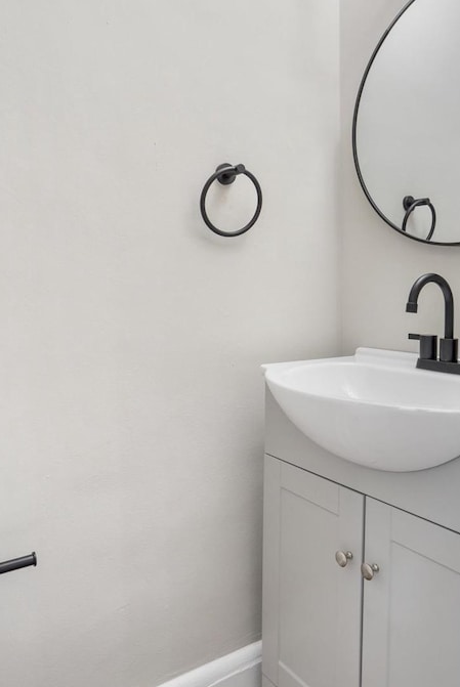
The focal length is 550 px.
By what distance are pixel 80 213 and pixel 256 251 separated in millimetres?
480

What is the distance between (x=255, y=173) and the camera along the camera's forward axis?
145 centimetres

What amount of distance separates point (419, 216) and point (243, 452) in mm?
760

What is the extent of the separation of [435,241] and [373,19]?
67 centimetres

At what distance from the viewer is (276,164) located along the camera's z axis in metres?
1.49

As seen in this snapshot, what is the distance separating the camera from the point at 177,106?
1316mm

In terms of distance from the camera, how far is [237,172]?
132 centimetres

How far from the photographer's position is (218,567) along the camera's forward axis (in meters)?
1.46

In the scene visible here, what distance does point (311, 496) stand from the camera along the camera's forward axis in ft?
4.03

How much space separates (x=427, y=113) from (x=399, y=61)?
176 millimetres

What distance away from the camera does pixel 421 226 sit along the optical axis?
1.35m

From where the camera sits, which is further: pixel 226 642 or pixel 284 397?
pixel 226 642

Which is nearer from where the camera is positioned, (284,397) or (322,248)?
(284,397)

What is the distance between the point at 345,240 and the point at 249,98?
486 mm

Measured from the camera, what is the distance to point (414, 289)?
1.19 meters

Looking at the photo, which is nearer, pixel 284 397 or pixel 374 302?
pixel 284 397

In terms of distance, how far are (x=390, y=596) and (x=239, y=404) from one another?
0.60 meters

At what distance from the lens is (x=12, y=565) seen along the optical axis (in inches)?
43.5

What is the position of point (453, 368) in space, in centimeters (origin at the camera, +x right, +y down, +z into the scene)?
(50, 5, 121)

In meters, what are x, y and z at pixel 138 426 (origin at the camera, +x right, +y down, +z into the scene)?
(-0.21, 0.19, 1.32)

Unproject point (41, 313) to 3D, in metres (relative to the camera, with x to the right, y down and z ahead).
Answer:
(-0.39, -0.06, 1.18)
